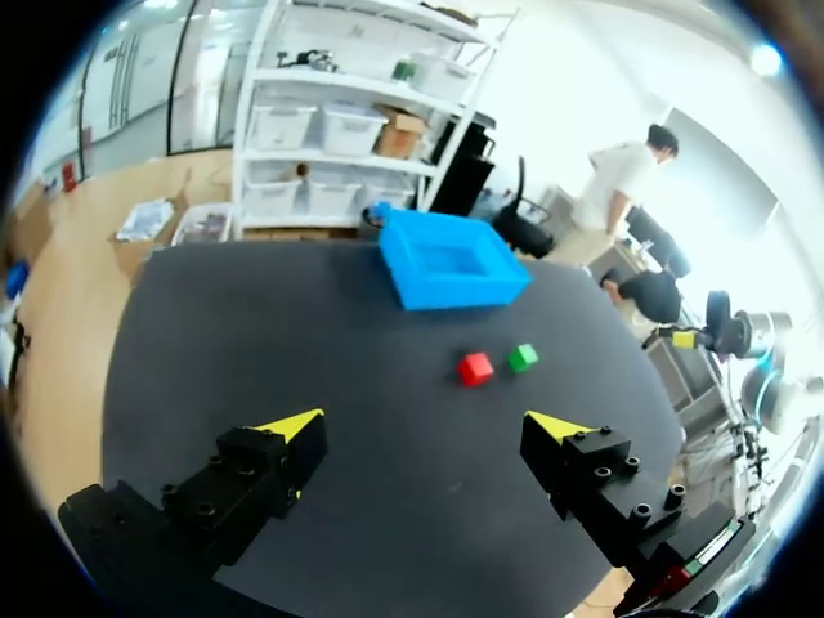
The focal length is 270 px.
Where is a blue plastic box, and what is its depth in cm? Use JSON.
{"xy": [447, 260], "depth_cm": 51.1}
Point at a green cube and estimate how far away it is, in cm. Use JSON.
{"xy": [522, 359], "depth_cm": 38.5}
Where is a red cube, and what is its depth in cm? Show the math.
Pixel: (477, 370)
Edges: (460, 376), (489, 362)
Size in the image = √((489 - 460)² + (376 - 362)²) = 32 px
Real size ≈ 4.2 cm
Distance from the camera = focal length × real size / size in the image = 270 × 4.2 / 32 = 35.4 cm
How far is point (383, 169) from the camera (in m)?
1.56
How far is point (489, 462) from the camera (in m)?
0.28
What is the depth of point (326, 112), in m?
0.93
